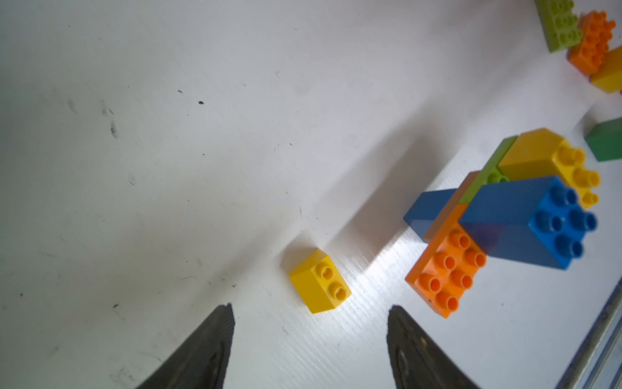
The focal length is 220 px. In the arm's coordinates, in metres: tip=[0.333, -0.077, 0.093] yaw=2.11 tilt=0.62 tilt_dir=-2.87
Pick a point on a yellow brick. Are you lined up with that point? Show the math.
Yellow brick: pixel (316, 278)
Spot straight below the gripper: (294, 278)
Error right in the picture ≈ 0.014 m
Error up in the picture ≈ 0.003 m
Picture right, in the arm's axes = (cos(yaw), sin(yaw)) = (cos(2.11), sin(2.11)) = (-0.513, 0.858)
Picture up, in the arm's axes = (-sin(yaw), cos(yaw)) = (-0.858, -0.513)
Move = error right × picture right + error up × picture up = 0.014 × (-0.513, 0.858) + 0.003 × (-0.858, -0.513) = (-0.010, 0.010) m
Target = tip + move = (0.333, -0.077) + (-0.010, 0.010) = (0.323, -0.067) m
Distance to move = √((-0.010)² + 0.010²) = 0.014 m
Lined up (within 0.02 m)? 0.014 < 0.02, so yes
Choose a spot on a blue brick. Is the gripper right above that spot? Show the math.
Blue brick: pixel (523, 219)
Spot straight below the gripper: (294, 278)
Error right in the picture ≈ 0.102 m
Error up in the picture ≈ 0.040 m
Picture right, in the arm's axes = (cos(yaw), sin(yaw)) = (cos(2.11), sin(2.11)) = (-0.513, 0.858)
Picture up, in the arm's axes = (-sin(yaw), cos(yaw)) = (-0.858, -0.513)
Move = error right × picture right + error up × picture up = 0.102 × (-0.513, 0.858) + 0.040 × (-0.858, -0.513) = (-0.087, 0.067) m
Target = tip + move = (0.333, -0.077) + (-0.087, 0.067) = (0.246, -0.010) m
Distance to move = √((-0.087)² + 0.067²) = 0.110 m
Lined up (within 0.02 m)? 0.110 ≥ 0.02, so no
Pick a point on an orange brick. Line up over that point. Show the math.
Orange brick: pixel (441, 274)
Spot straight below the gripper: (294, 278)
Error right in the picture ≈ 0.087 m
Error up in the picture ≈ 0.009 m
Picture right, in the arm's axes = (cos(yaw), sin(yaw)) = (cos(2.11), sin(2.11)) = (-0.513, 0.858)
Picture up, in the arm's axes = (-sin(yaw), cos(yaw)) = (-0.858, -0.513)
Move = error right × picture right + error up × picture up = 0.087 × (-0.513, 0.858) + 0.009 × (-0.858, -0.513) = (-0.052, 0.070) m
Target = tip + move = (0.333, -0.077) + (-0.052, 0.070) = (0.281, -0.007) m
Distance to move = √((-0.052)² + 0.070²) = 0.087 m
Lined up before moving (within 0.02 m)? 0.087 ≥ 0.02, so no
